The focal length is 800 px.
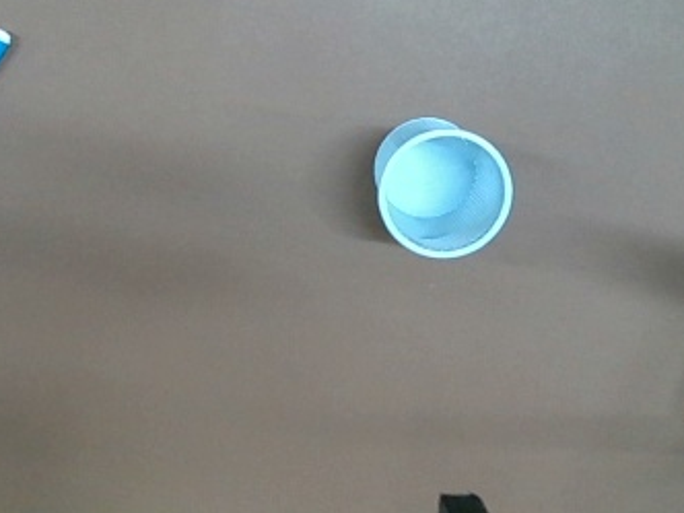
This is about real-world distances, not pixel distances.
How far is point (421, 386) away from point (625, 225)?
0.210m

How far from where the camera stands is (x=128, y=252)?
2.129 ft

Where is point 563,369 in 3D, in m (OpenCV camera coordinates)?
(0.182, 0.093, 0.689)

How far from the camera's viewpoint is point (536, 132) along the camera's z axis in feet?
2.095

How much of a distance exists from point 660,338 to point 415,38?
318 millimetres

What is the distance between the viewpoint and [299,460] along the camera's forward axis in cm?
70.1

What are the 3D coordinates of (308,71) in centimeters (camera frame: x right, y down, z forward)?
(-2.7, -14.5, 61.9)

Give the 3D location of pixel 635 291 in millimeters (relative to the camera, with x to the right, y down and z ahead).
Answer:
(236, 28, 674)

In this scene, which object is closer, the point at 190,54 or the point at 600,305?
the point at 190,54

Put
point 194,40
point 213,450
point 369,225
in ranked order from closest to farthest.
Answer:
1. point 194,40
2. point 369,225
3. point 213,450

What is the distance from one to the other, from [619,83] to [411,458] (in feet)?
1.152

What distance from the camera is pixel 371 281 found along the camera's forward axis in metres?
0.663

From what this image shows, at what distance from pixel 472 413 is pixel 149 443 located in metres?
0.280

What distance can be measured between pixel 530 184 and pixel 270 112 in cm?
21.4

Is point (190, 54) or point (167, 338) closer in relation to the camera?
point (190, 54)

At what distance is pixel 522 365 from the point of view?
0.687 meters

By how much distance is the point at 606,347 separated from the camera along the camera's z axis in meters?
0.685

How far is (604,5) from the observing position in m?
0.616

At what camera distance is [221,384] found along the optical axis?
2.234 ft

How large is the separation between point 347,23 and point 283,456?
368 mm

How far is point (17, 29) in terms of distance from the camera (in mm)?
600

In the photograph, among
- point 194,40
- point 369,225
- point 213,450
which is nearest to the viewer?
point 194,40

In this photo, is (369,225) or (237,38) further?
(369,225)
